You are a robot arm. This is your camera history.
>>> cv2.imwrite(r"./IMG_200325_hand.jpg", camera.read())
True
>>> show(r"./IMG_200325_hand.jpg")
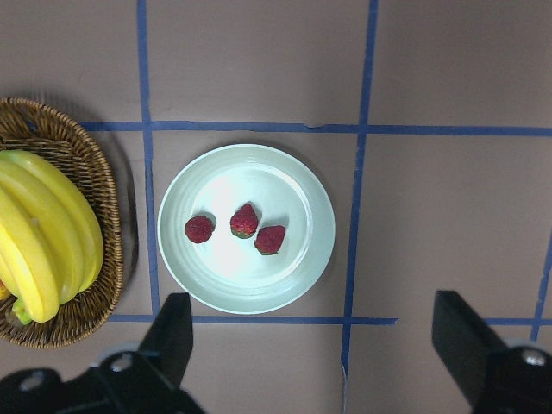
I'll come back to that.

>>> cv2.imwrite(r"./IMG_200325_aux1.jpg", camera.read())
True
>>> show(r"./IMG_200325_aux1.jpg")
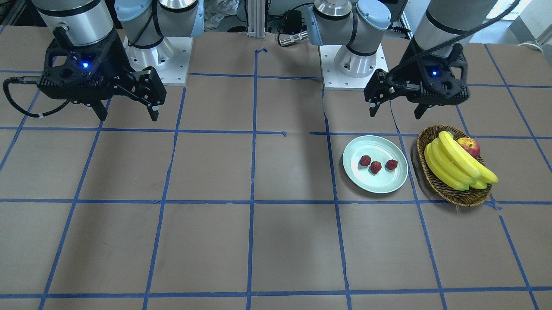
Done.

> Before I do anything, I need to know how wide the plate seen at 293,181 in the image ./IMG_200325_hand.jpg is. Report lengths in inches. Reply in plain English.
Just about 7.8 inches.
